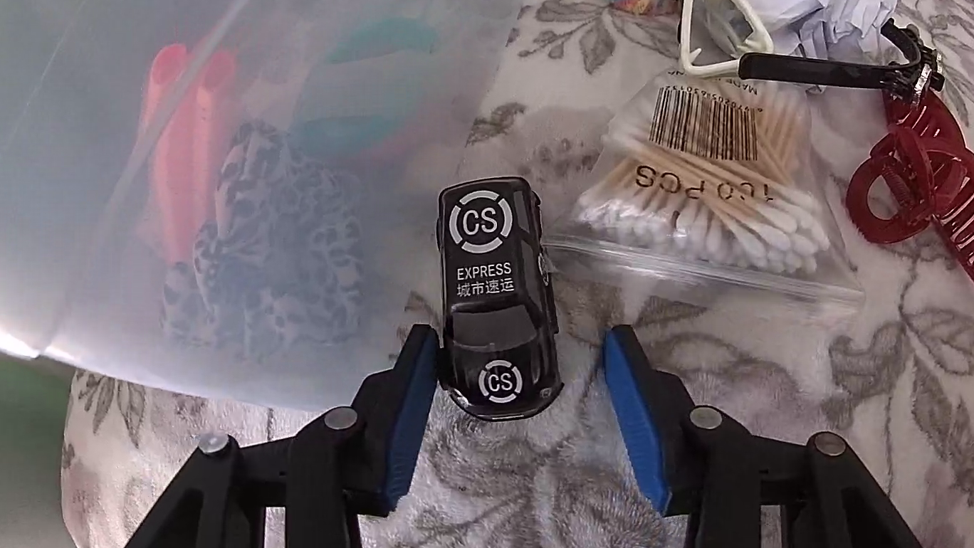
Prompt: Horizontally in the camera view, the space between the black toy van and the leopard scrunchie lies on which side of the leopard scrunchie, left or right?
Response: Right

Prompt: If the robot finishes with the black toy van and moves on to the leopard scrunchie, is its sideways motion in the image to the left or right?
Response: Left

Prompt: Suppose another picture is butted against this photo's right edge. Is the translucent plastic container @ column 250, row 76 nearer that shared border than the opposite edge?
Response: No

